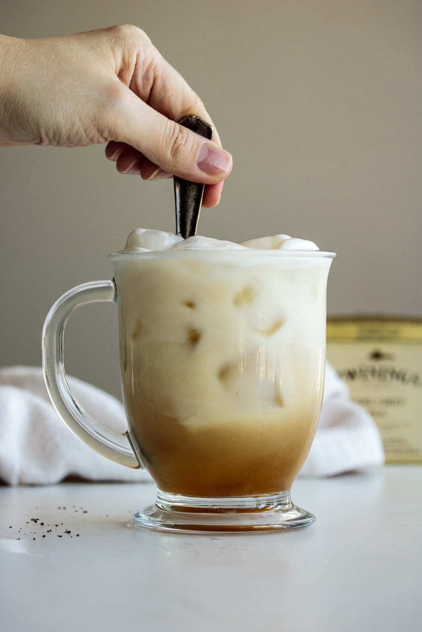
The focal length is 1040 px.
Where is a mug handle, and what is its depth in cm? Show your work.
Pixel: (59, 379)
Opposite edges: (65, 294), (95, 451)
Span in pixels = √((95 - 65)² + (451 - 294)²) = 160 px
Real span ≈ 7.1 cm
Depth = focal length · real span / span in pixels = 1040 · 7.1 / 160 = 46.1 cm
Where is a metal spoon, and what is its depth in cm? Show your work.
Pixel: (188, 188)
Opposite edges: (184, 238), (198, 117)
Span in pixels = √((198 - 184)² + (238 - 117)²) = 122 px
Real span ≈ 6.0 cm
Depth = focal length · real span / span in pixels = 1040 · 6.0 / 122 = 51.1 cm
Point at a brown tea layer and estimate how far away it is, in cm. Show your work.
Pixel: (221, 455)
Opposite edges: (139, 452), (304, 458)
Span in pixels = √((304 - 139)² + (458 - 452)²) = 165 px
Real span ≈ 6.7 cm
Depth = focal length · real span / span in pixels = 1040 · 6.7 / 165 = 42.2 cm
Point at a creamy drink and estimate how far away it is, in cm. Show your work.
Pixel: (209, 375)
Opposite edges: (197, 236), (219, 530)
Span in pixels = √((219 - 197)² + (530 - 236)²) = 295 px
Real span ≈ 12.0 cm
Depth = focal length · real span / span in pixels = 1040 · 12.0 / 295 = 42.3 cm
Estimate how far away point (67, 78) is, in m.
0.513
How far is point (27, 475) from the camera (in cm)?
59.4
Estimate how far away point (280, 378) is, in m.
0.421
